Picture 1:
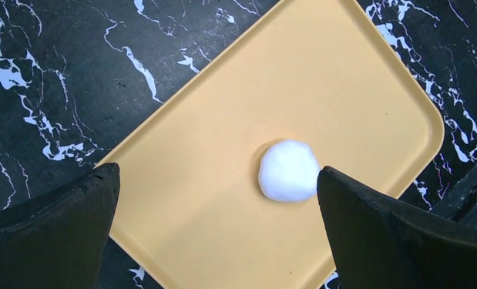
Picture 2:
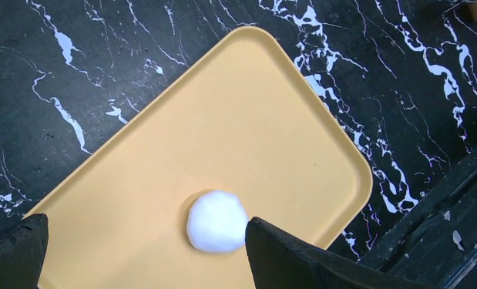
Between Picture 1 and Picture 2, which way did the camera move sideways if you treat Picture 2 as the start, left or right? left
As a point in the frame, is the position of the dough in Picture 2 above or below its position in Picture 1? below
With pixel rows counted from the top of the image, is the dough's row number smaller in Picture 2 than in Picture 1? no
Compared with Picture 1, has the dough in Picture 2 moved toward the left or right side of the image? left
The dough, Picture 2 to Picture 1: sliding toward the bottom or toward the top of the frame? toward the top
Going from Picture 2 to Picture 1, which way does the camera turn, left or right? left
